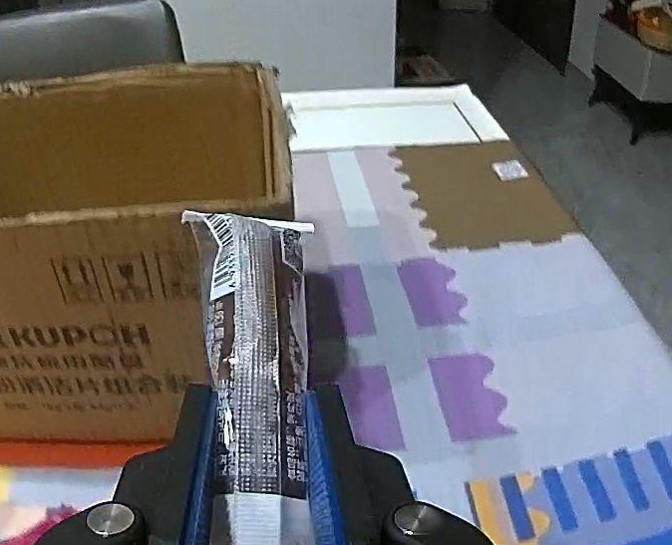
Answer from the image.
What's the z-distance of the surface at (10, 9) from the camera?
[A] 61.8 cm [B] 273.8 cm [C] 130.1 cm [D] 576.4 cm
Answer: B
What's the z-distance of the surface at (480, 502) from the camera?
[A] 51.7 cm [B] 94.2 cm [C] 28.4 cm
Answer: C
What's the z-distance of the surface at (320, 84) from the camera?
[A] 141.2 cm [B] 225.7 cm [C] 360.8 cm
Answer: A
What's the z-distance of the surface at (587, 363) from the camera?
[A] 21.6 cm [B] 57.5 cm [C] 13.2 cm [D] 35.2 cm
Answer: D
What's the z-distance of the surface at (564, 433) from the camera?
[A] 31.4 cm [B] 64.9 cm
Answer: A
